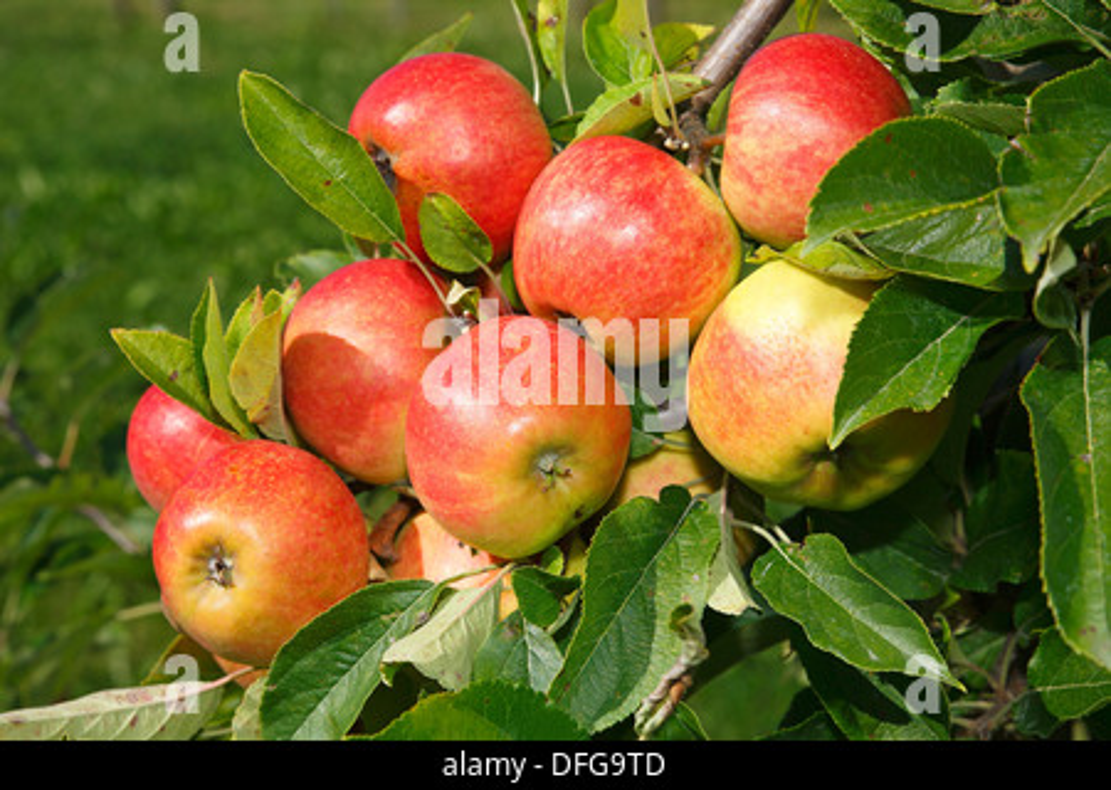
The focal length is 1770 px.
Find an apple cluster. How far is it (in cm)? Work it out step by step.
Location: (536, 361)
Edges: (159, 554), (907, 109)
Span in pixels = sqrt((907 - 159)^2 + (554 - 109)^2) = 870 px
Actual span ≈ 27.4 cm
Distance from the camera = focal length * actual span / span in pixels = 1770 * 27.4 / 870 = 55.7 cm
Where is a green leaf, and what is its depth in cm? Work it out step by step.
Location: (635, 603)
Edges: (583, 724), (685, 490)
Span in pixels = sqrt((685 - 583)^2 + (724 - 490)^2) = 255 px
Actual span ≈ 7.6 cm
Distance from the camera = focal length * actual span / span in pixels = 1770 * 7.6 / 255 = 52.8 cm
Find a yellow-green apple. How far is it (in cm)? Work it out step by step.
Location: (798, 393)
Edges: (729, 295), (872, 499)
Span in pixels = sqrt((872 - 729)^2 + (499 - 295)^2) = 249 px
Actual span ≈ 7.6 cm
Distance from the camera = focal length * actual span / span in pixels = 1770 * 7.6 / 249 = 54.0 cm
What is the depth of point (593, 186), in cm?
55.4
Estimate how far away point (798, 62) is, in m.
0.554
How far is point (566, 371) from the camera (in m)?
0.546
